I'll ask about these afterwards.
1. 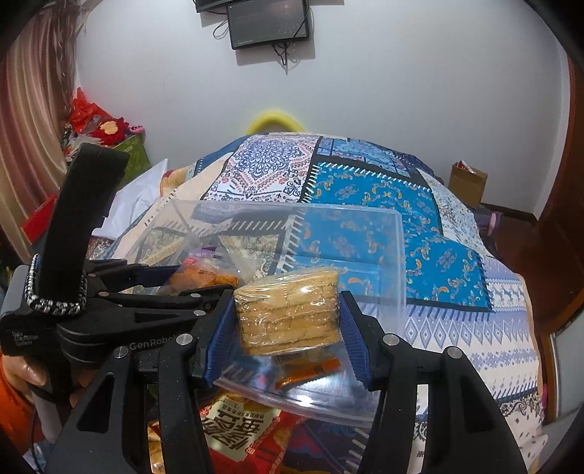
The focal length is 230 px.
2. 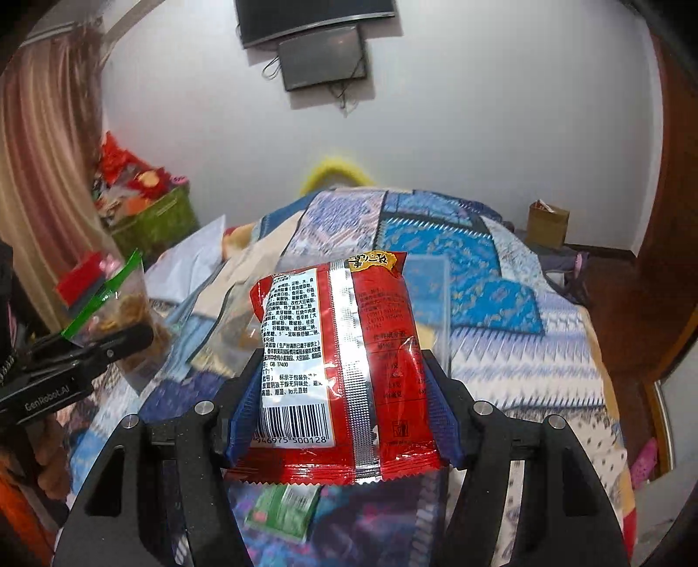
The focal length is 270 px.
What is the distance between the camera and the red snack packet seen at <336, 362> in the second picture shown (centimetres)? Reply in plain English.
Relative to the camera, the red snack packet seen at <336, 362> in the second picture shown sits at a depth of 9.8 centimeters.

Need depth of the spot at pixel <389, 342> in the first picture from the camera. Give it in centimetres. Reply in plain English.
Seen from the camera, the spot at pixel <389, 342> in the first picture lies at a depth of 6.9 centimeters.

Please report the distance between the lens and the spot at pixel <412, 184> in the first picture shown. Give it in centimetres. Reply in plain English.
The picture puts the spot at pixel <412, 184> in the first picture shown at a depth of 35.7 centimeters.

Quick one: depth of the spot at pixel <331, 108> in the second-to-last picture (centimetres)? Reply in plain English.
The spot at pixel <331, 108> in the second-to-last picture sits 102.9 centimeters from the camera.

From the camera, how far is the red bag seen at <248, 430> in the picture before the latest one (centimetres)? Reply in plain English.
The distance from the camera to the red bag seen at <248, 430> in the picture before the latest one comes out to 10.6 centimeters.

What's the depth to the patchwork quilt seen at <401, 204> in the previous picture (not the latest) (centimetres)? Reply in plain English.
The patchwork quilt seen at <401, 204> in the previous picture (not the latest) is at a depth of 32.4 centimeters.

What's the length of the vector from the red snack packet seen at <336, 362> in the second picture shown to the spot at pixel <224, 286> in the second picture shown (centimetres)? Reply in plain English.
The actual distance between the red snack packet seen at <336, 362> in the second picture shown and the spot at pixel <224, 286> in the second picture shown is close to 43.9 centimeters.

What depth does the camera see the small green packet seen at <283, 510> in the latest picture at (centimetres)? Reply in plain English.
Relative to the camera, the small green packet seen at <283, 510> in the latest picture sits at a depth of 16.5 centimeters.

